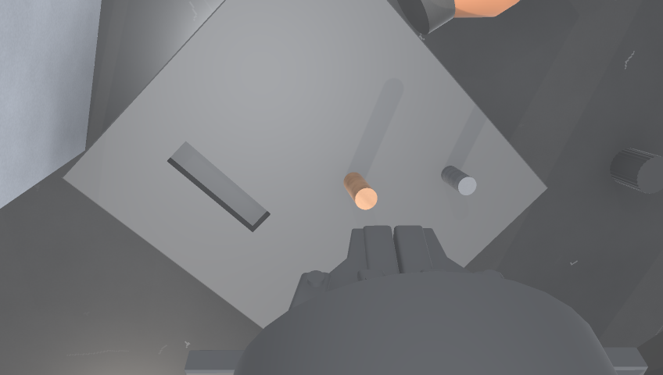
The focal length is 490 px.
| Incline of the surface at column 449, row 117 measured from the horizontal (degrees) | 0° |
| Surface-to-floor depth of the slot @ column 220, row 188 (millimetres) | 8 millimetres |
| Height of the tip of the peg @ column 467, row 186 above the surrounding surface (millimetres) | 18 millimetres |
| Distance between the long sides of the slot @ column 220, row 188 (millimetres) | 11 millimetres |
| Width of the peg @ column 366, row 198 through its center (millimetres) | 9 millimetres |
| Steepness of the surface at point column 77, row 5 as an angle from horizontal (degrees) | 90° |
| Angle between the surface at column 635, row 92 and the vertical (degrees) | 90° |
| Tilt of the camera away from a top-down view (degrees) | 19° |
